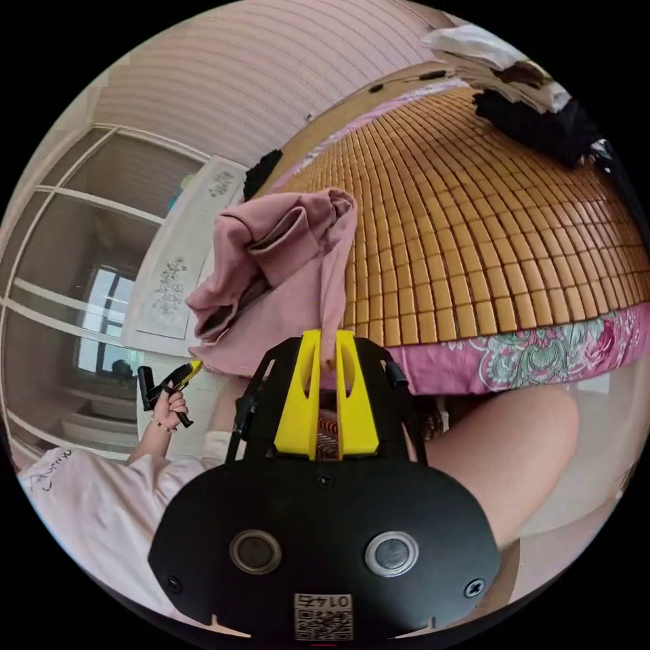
**Please report the distance between the lens and point (464, 213). Give it in mm.**
around 224mm

**Work out how far point (420, 262) is from the camera's viewpoint. Give it in mm.**
around 267mm

**How far does point (393, 342) lie from the point of view of this shot in mm?**
around 272mm

**How far are point (182, 312) and point (393, 342) from each other in mm?**
around 1426mm

**In this picture, how far from the camera is point (178, 212) in mm?**
around 1093mm

